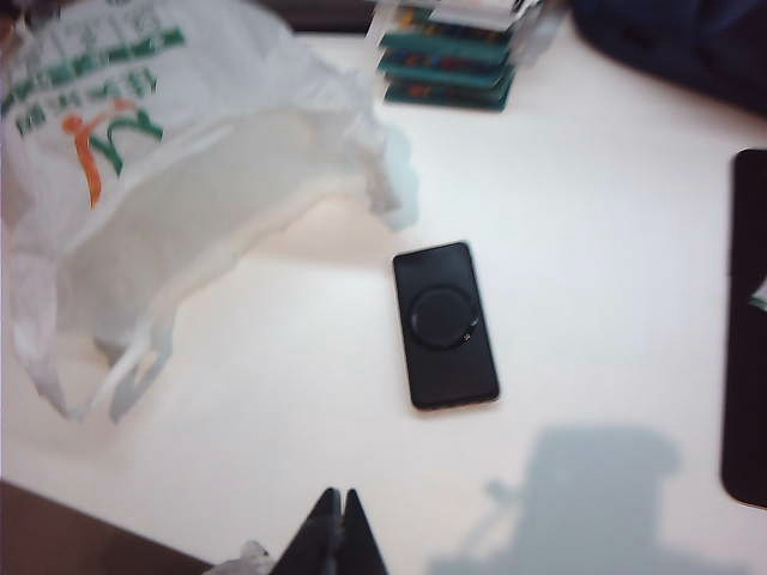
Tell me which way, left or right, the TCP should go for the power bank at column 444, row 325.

Right

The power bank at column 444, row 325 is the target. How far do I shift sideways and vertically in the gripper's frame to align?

4.6 cm right / 17.8 cm down

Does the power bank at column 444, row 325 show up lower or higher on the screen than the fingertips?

Higher

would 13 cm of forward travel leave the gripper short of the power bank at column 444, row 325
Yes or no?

Yes

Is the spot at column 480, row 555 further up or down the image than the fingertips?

Down

